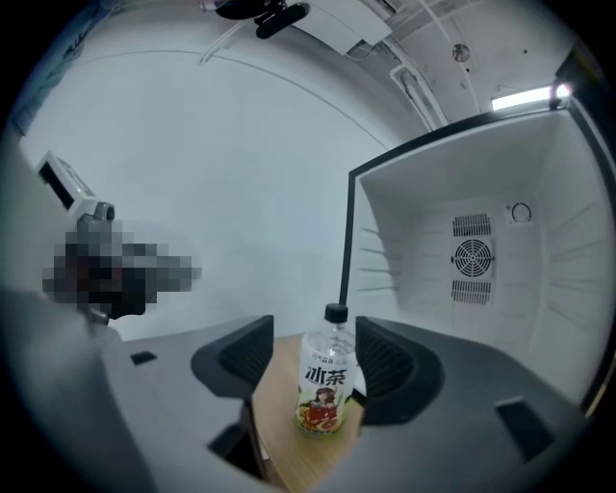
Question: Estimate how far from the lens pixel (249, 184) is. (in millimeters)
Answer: Looks like 558 mm.

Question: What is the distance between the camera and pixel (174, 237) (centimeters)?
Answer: It's roughly 41.0 cm from the lens.

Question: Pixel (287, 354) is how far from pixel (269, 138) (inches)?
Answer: Close to 34.7 in.

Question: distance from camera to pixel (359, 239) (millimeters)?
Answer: That's 271 mm.

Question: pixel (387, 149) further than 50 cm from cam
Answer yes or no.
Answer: Yes.

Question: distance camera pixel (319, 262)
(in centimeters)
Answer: Roughly 72.4 cm.

